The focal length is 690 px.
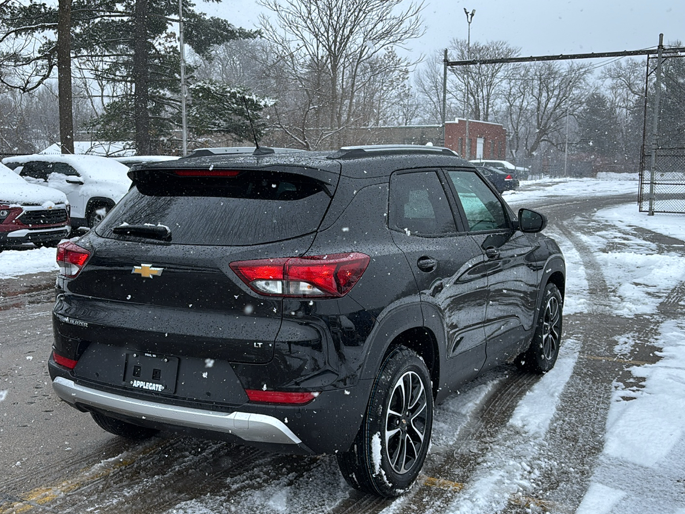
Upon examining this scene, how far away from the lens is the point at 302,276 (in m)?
2.91

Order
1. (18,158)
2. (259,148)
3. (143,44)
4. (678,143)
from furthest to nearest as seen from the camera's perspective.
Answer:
1. (678,143)
2. (143,44)
3. (18,158)
4. (259,148)

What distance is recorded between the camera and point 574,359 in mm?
6066

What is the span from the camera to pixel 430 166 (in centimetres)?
413

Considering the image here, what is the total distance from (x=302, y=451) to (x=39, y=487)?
1.40m

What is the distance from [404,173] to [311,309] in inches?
48.7

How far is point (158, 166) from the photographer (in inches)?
138

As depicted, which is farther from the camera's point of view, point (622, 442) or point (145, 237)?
point (622, 442)

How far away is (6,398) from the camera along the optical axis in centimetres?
467

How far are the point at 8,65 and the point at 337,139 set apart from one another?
43.1 ft

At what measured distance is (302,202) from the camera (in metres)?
3.17

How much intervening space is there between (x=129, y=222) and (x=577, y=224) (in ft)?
58.7

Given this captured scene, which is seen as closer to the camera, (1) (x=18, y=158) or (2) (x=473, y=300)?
(2) (x=473, y=300)

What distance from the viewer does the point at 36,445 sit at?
12.7 ft

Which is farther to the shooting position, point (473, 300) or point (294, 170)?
point (473, 300)

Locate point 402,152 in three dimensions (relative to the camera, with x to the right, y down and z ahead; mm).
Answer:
(346, -604, 4017)

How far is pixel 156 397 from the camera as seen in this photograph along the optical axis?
3048 millimetres

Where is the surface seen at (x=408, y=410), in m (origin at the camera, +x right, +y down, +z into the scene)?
(0.33, 0.77, 3.47)

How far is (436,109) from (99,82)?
171 feet

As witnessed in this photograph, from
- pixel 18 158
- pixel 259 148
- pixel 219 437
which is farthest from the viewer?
pixel 18 158

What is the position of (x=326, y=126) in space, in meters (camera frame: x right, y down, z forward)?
(-0.70, -5.60, 29.81)

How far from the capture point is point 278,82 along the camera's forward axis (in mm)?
28908

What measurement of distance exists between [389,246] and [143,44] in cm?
2540
